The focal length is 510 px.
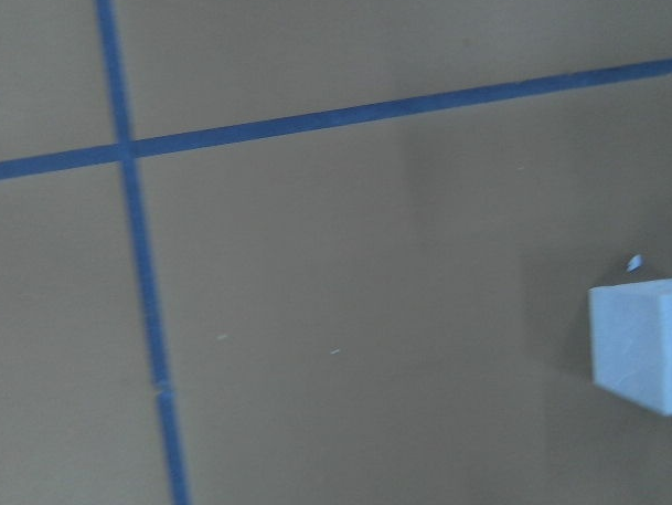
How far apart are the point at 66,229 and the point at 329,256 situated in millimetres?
151

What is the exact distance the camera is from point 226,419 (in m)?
0.301

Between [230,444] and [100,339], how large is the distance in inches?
3.78

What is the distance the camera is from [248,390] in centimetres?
30.2

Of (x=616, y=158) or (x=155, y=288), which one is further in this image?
(x=616, y=158)

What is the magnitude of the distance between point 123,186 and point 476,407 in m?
0.248

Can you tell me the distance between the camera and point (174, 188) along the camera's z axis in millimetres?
298

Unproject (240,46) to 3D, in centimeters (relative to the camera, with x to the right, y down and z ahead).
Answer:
(-5.6, -12.0, 30.1)

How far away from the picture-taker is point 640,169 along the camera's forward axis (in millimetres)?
324

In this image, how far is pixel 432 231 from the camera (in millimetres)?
312

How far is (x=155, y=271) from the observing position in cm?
29.7

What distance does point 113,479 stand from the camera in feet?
0.969

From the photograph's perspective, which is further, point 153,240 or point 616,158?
point 616,158

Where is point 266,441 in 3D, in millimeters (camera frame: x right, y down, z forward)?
(-41, 111, 303)

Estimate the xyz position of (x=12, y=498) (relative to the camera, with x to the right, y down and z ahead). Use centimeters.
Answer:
(-18.3, 14.0, 29.0)

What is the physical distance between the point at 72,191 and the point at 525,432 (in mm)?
306

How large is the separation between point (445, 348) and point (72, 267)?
0.733ft

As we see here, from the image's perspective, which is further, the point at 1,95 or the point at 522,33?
the point at 522,33

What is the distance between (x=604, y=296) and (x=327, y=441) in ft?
0.619

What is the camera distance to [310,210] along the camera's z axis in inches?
12.02

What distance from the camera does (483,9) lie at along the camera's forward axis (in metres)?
0.315
